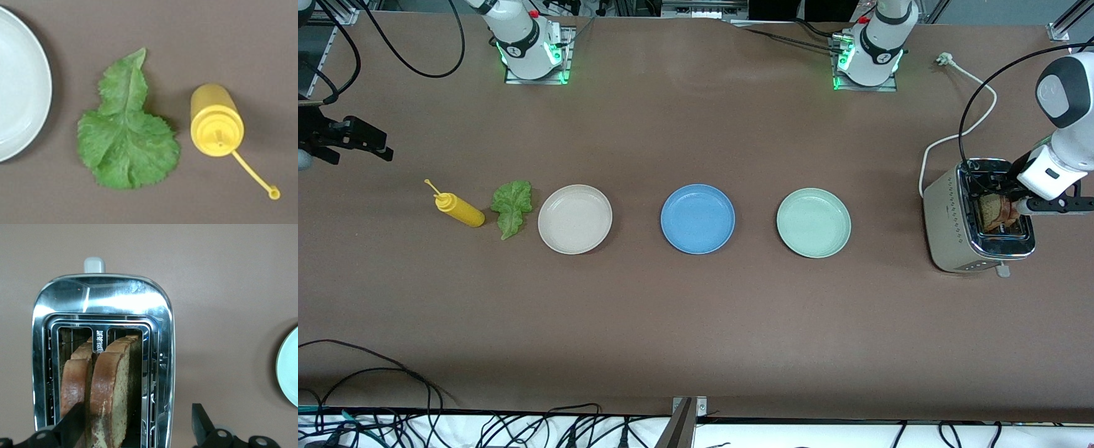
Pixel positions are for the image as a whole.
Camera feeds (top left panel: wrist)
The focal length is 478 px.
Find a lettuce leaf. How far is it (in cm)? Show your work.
Position in the image: (129, 131)
Opposite edges: (103, 74), (141, 186)
Apparent span = sqrt((141 - 103)^2 + (186 - 74)^2) = 118 px
Physical span: about 14.3 cm
Distance from the camera = focal length * physical span / apparent span = 478 * 14.3 / 118 = 57.9 cm
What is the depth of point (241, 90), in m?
0.56
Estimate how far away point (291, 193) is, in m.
0.58
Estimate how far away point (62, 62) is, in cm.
56.6
